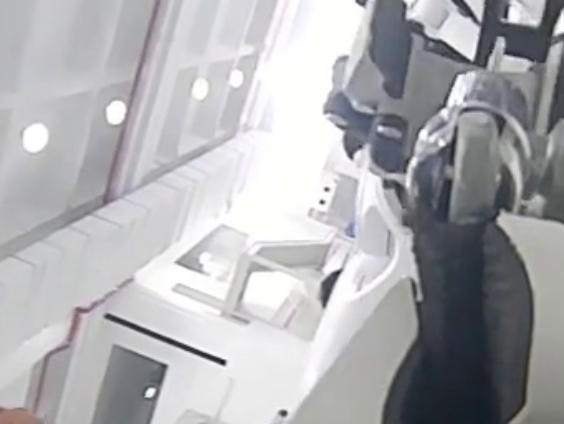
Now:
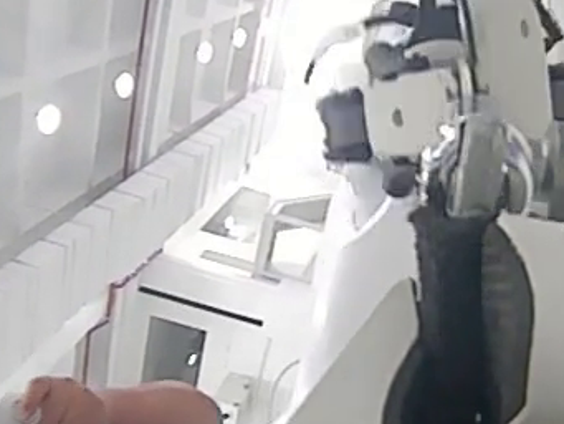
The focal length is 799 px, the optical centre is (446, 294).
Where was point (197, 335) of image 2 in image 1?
[158, 368]
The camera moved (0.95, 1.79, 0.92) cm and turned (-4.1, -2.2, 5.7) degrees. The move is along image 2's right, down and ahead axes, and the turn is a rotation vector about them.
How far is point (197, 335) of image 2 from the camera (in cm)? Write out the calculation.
Match in image 1: (158, 368)
Lens distortion: small
Corrected for the turn = (158, 368) rotated by (4.1, 2.2, -5.7) degrees = (199, 336)
Disparity in x = 199 - 197 = 2 px, too small to triangulate
Depth by eye ≈ 603.6 cm
